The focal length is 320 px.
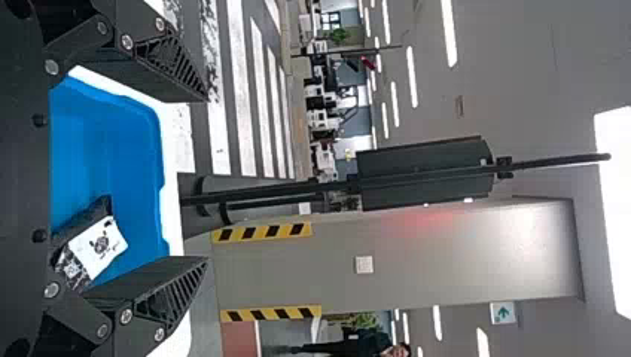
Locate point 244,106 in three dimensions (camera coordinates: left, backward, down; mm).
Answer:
(873, -3722, -815)

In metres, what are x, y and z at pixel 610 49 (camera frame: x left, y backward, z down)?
(-1.694, -1.877, -0.744)

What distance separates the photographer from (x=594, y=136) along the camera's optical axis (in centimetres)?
205.7

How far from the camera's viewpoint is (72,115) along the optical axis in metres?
0.41

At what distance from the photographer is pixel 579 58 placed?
2124mm

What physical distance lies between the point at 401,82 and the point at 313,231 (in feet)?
19.97

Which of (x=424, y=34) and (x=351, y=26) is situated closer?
(x=424, y=34)

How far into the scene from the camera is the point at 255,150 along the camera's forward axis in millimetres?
4021

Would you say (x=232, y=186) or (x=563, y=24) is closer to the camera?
(x=563, y=24)

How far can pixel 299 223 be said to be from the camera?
248.5 centimetres

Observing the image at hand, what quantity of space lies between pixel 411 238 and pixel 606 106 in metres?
1.46

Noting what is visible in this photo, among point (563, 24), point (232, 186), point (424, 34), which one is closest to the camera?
point (563, 24)

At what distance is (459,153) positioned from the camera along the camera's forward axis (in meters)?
1.73

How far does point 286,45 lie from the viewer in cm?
674.0

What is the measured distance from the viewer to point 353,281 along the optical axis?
7.943ft

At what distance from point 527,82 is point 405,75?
4851mm

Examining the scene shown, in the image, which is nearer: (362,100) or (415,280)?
(415,280)

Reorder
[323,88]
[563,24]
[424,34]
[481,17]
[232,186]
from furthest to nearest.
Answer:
[323,88] > [424,34] > [481,17] > [232,186] > [563,24]

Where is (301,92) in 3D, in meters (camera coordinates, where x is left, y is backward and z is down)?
(0.451, -7.566, -1.970)

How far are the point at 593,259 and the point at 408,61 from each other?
5.60m

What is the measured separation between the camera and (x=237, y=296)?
2.48 meters

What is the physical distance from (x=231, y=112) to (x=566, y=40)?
2.84 meters

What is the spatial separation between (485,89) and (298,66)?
4.59 meters
